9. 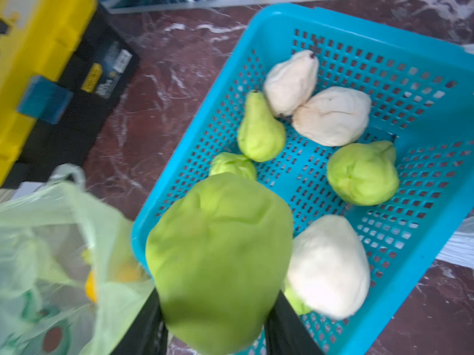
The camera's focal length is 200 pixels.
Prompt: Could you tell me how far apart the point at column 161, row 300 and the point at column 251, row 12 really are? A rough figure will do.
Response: approx. 18 inches

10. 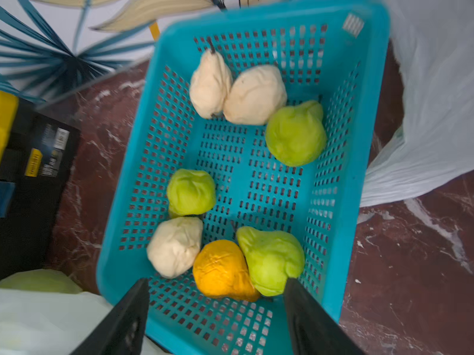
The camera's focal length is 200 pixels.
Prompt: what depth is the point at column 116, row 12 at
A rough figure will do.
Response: approx. 14 inches

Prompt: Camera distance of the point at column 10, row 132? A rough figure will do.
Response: approx. 13 inches

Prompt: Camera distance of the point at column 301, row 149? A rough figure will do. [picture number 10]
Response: approx. 9 inches

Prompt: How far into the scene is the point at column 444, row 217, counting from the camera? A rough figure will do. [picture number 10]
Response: approx. 10 inches

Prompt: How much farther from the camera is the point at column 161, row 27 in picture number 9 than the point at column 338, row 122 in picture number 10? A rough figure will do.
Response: 8 inches

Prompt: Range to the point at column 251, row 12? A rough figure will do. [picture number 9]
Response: approx. 15 inches

